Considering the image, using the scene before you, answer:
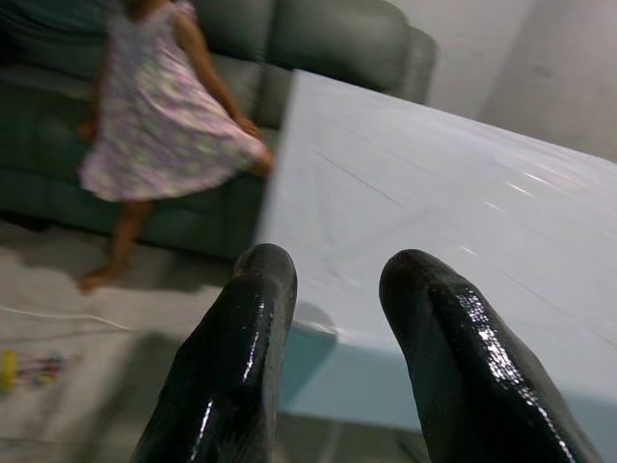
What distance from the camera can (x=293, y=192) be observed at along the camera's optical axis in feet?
0.838

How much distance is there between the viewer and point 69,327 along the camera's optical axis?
3.176ft

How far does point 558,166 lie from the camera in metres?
0.707

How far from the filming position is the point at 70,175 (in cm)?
105.8

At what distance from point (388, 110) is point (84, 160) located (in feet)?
2.710

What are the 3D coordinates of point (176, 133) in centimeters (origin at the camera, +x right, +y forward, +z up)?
(-32.7, 93.0, 24.1)

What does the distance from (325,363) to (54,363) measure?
985 mm

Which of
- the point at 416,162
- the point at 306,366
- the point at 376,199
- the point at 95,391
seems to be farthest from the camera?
the point at 95,391

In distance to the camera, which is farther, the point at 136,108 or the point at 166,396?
the point at 136,108

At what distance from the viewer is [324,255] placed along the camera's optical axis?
0.196 meters

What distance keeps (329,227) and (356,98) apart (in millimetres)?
503

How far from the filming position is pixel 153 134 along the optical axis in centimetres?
93.7

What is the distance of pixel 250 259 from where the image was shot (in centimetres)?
9.2

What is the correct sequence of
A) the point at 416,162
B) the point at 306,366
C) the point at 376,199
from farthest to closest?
1. the point at 416,162
2. the point at 376,199
3. the point at 306,366

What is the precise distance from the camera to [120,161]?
97.6cm

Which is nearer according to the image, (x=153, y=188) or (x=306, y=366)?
(x=306, y=366)

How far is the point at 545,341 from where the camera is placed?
0.630 feet

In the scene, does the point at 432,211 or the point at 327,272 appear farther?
the point at 432,211

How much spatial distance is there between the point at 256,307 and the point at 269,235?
0.128 m

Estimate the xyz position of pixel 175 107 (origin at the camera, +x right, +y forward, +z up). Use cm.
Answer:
(-32.4, 91.5, 29.9)

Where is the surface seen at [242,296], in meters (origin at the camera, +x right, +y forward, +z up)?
(-0.013, 0.072, -0.012)

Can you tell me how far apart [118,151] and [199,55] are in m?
0.312

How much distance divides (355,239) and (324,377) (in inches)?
3.57
